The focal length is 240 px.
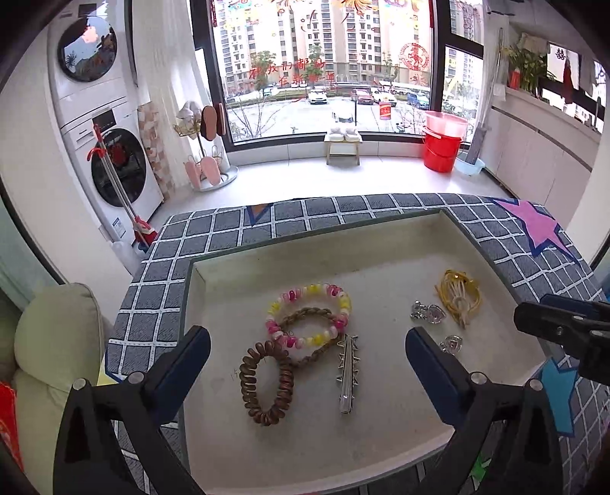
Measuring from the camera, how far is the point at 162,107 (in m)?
1.161

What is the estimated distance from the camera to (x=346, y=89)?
1455 mm

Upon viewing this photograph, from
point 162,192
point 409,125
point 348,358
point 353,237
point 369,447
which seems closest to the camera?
point 369,447

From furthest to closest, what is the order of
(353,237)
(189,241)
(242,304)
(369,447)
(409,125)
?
(409,125), (189,241), (353,237), (242,304), (369,447)

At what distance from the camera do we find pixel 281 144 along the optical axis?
1726 millimetres

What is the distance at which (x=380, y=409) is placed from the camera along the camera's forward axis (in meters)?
0.140

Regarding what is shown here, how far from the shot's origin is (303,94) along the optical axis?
1490 millimetres

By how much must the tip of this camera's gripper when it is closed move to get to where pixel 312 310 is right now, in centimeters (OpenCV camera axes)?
(0.4, 0.7, 6.5)

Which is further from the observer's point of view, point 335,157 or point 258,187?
point 335,157

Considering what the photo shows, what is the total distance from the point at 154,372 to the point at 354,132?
184.3 cm

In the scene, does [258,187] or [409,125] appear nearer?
[258,187]

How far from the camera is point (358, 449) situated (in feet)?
0.396

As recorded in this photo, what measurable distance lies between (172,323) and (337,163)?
172.4cm

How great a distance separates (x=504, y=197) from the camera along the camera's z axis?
4.331ft

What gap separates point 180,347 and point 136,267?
1205 mm

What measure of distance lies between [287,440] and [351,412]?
50 millimetres

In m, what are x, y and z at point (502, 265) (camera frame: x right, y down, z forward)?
(0.246, 0.006, 0.222)

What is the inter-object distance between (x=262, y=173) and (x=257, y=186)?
19.4 centimetres

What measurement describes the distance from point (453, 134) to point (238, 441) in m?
1.962

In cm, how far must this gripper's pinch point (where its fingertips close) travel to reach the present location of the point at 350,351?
6.5

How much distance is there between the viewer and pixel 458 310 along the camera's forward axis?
0.183 metres

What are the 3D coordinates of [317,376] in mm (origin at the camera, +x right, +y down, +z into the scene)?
(7, 88, 163)

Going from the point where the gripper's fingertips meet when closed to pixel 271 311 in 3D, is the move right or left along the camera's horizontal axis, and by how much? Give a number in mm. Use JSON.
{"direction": "left", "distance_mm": 30}

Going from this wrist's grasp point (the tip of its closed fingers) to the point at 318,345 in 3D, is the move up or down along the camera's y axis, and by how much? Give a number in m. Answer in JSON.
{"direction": "down", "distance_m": 0.029}

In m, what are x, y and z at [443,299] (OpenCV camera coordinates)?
(0.129, 0.037, 0.195)

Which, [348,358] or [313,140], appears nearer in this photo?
[348,358]

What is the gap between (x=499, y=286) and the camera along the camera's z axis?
0.176 m
